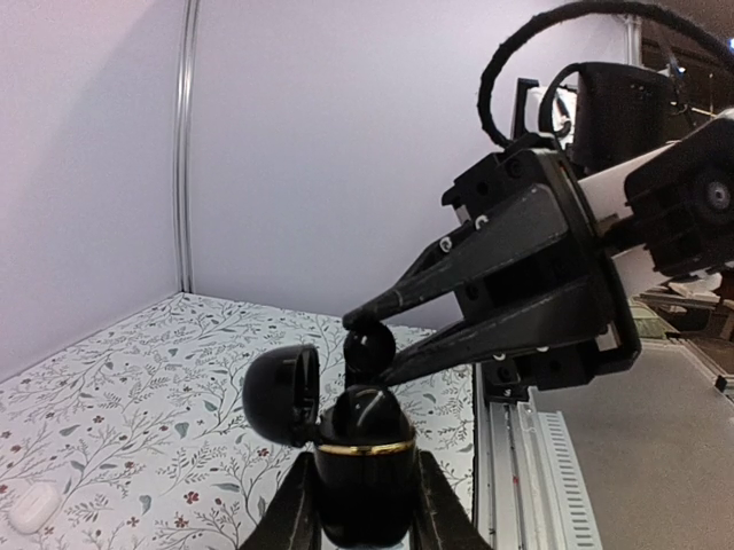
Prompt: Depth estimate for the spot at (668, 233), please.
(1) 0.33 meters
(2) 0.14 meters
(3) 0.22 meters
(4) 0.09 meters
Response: (4)

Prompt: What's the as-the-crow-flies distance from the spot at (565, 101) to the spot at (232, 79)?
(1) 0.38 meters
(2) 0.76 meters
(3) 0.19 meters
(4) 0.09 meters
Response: (2)

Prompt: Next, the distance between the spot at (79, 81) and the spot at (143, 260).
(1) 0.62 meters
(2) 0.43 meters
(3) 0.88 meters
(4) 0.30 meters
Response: (2)

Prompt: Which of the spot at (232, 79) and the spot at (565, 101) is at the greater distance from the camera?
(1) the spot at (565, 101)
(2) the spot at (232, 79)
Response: (2)

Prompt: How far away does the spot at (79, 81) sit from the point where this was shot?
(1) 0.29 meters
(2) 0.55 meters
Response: (2)

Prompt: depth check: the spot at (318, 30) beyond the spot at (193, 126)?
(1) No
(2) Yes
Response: (1)

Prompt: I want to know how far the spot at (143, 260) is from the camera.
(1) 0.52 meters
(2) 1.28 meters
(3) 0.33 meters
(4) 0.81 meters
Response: (4)

